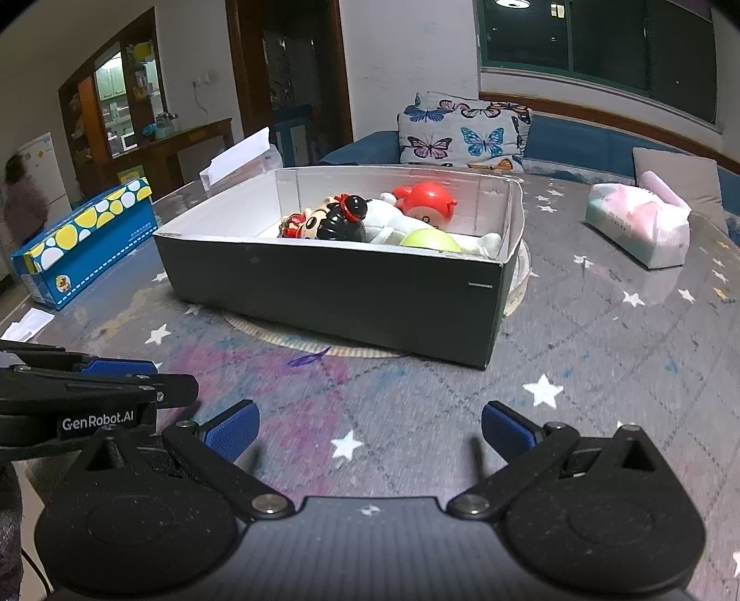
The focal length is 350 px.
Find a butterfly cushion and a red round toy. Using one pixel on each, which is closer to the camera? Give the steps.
Butterfly cushion: at (443, 130), depth ~ 146.2 cm
Red round toy: at (428, 201), depth ~ 29.8 cm
Depths: 29.8 < 146.2
Closer to the camera: red round toy
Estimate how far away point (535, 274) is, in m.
0.281
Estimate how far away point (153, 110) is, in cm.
240.8
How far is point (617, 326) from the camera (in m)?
0.217
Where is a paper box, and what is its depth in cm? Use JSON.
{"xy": [433, 303], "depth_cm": 18.6}
